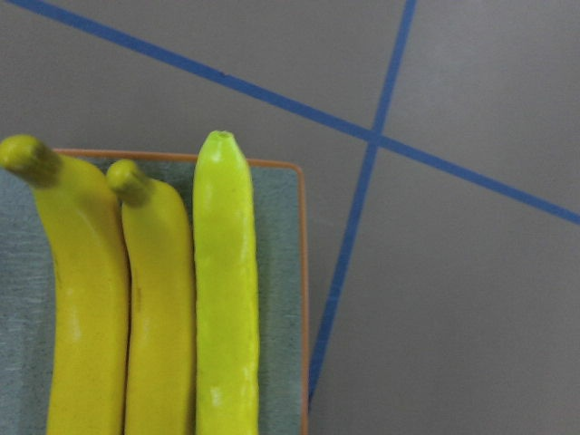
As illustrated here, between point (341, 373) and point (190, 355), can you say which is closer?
point (190, 355)

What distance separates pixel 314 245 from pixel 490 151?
194 millimetres

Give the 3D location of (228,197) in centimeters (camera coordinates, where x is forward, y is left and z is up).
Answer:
(23.1, 3.4, 1.2)

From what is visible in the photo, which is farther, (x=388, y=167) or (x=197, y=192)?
(x=388, y=167)

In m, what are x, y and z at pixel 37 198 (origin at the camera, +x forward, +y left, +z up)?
(0.197, 0.118, 0.010)

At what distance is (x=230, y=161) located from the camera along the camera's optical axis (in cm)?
23.0

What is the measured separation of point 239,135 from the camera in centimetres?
32.4

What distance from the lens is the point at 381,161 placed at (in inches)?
14.01

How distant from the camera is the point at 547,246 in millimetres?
396

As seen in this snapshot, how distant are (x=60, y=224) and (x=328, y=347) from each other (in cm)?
21.2

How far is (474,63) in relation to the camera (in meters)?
0.392

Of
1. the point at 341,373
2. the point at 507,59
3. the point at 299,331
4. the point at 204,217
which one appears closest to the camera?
the point at 204,217

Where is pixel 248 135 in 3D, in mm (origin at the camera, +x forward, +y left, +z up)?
(326, 32, 65)

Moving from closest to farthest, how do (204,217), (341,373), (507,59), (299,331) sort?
(204,217) → (299,331) → (341,373) → (507,59)

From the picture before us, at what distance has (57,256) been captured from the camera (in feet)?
0.689

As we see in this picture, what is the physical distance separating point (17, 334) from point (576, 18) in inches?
22.18

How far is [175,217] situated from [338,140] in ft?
0.564

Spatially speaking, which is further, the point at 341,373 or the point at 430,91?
the point at 430,91

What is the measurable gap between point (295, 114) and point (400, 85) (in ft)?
0.333

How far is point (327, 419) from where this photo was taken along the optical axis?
32.2 cm

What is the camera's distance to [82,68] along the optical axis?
0.297m

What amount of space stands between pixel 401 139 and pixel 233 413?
0.254 metres

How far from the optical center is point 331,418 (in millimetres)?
322
